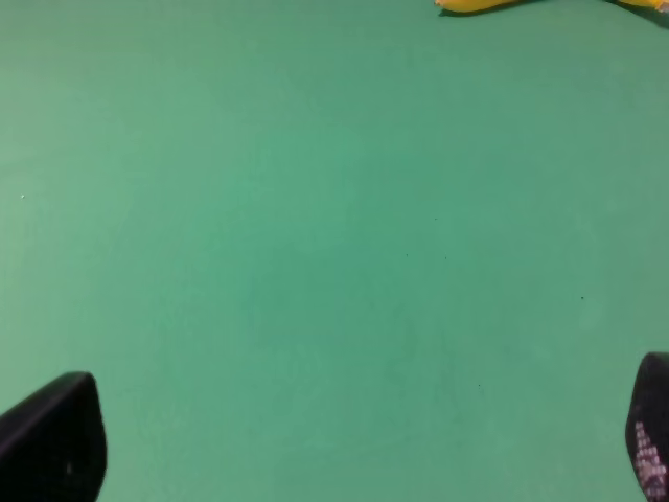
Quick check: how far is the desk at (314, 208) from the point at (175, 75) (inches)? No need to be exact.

Best guess: 7 inches.

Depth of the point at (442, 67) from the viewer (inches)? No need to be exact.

Somewhere near 20 inches.

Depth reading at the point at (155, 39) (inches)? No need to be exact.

Around 21 inches.

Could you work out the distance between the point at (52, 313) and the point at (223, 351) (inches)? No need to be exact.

About 4 inches apart.

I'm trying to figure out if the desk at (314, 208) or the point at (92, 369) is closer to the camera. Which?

the point at (92, 369)

